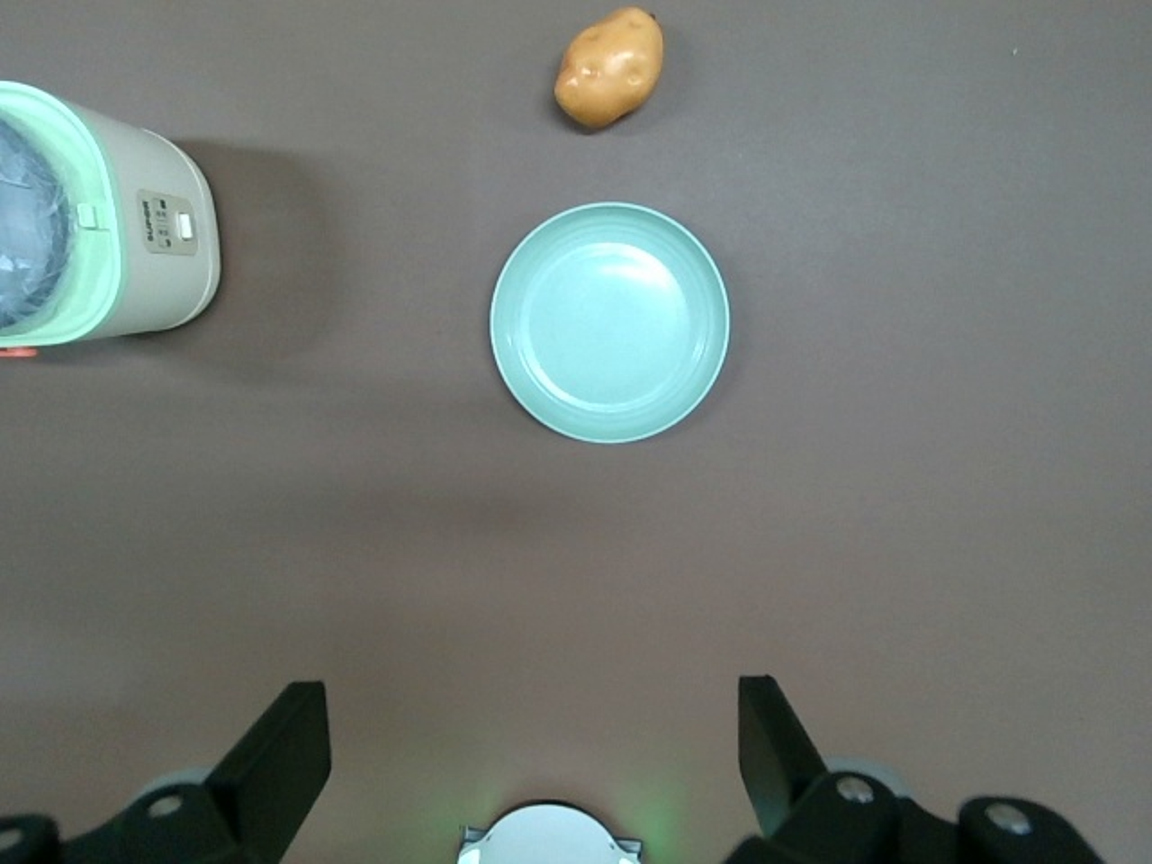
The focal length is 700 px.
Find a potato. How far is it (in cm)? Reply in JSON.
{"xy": [609, 67], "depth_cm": 50.2}
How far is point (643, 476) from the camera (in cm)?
62.1
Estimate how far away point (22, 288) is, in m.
0.43
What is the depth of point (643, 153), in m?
0.56
